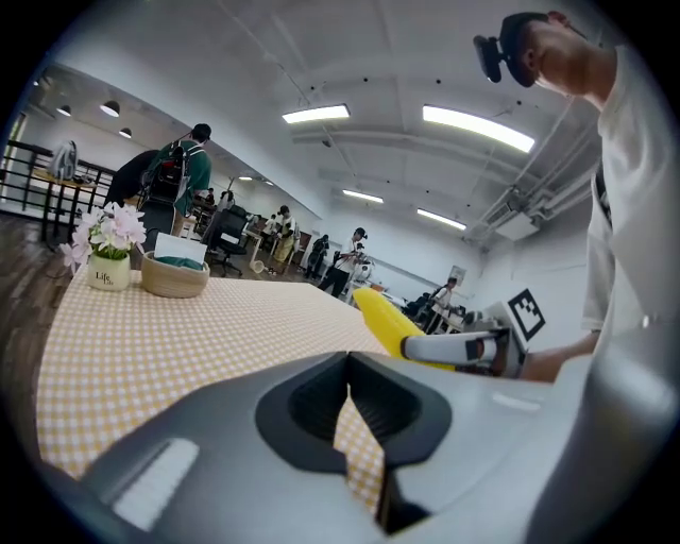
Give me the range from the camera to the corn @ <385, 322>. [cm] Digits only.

17.5

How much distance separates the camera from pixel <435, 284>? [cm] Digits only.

450.5

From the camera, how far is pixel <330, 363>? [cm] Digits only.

9.0

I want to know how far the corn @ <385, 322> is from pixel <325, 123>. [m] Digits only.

4.145

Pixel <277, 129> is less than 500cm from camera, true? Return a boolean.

True

